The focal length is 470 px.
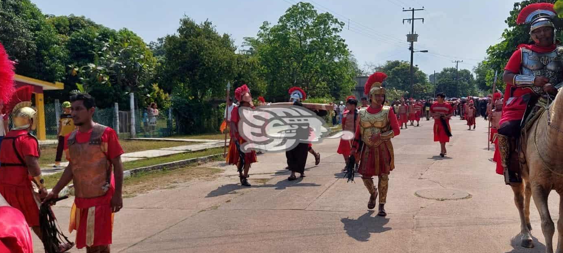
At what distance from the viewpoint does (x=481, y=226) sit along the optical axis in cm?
590

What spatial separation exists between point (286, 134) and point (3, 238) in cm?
1294

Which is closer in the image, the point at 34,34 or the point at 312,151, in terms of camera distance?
the point at 312,151

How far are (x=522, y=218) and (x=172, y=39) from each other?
75.7ft

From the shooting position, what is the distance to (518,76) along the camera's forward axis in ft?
16.6

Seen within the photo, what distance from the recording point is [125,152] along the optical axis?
15.4 meters

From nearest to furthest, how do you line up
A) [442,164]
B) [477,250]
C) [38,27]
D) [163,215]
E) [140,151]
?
[477,250], [163,215], [442,164], [140,151], [38,27]

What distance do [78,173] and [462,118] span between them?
134 ft

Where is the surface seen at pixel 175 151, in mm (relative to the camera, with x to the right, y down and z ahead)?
(-3462, 836, 15505)

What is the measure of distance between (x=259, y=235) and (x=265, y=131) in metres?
9.71

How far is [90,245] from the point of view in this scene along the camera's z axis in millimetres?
4085

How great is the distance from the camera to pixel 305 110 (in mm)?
12512

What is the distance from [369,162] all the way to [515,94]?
7.38ft

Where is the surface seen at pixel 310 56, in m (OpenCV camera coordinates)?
(2.23, -5.39, 35.91)

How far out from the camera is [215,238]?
5.73m

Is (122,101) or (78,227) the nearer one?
(78,227)

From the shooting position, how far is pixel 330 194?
8.31 meters

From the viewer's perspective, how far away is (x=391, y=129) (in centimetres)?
689

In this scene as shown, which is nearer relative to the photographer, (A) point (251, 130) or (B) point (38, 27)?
(A) point (251, 130)

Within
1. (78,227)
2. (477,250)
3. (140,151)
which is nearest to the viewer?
(78,227)

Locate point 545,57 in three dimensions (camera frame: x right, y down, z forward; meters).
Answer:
(2.91, -0.76, 5.09)

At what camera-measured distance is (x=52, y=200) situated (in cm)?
415

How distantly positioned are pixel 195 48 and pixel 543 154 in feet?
73.9
